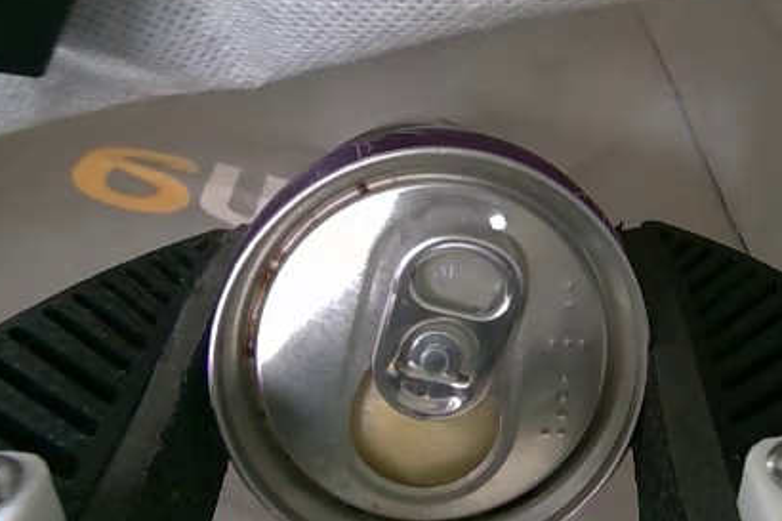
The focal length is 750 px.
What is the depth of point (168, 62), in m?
0.099
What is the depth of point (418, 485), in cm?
9.2
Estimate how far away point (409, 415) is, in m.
0.091
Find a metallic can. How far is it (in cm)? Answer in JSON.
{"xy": [430, 327], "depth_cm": 9.1}
